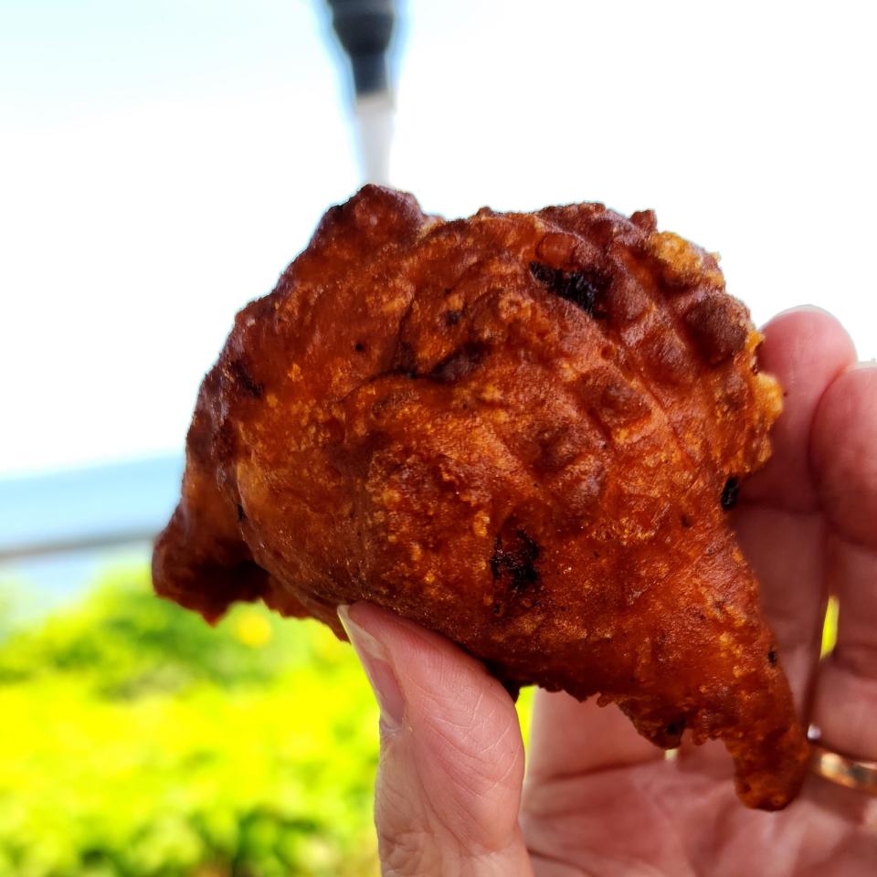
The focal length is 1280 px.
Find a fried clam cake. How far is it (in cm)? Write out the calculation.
Position in the image: (505, 460)
Endpoints: (236, 328), (775, 643)
Size in pixels = sqrt((775 - 236)**2 + (643 - 328)**2) = 624 px
Physical size ~ 7.3 cm
Depth = focal length * physical size / size in pixels = 1280 * 7.3 / 624 = 15.0 cm
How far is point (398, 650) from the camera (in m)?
0.154
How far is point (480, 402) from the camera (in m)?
0.142
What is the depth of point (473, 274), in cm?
14.7
